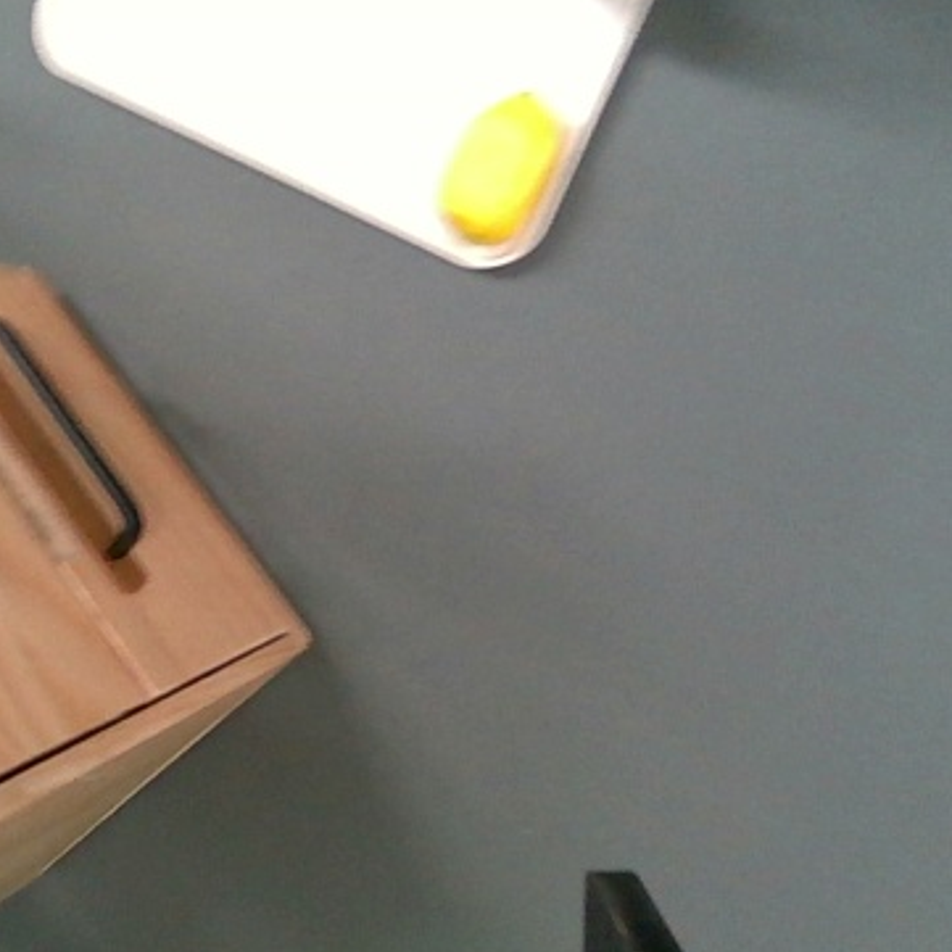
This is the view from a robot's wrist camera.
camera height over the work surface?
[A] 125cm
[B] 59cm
B
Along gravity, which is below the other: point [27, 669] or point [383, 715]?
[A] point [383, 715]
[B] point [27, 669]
A
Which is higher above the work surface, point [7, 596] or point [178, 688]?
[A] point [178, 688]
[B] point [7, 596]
B
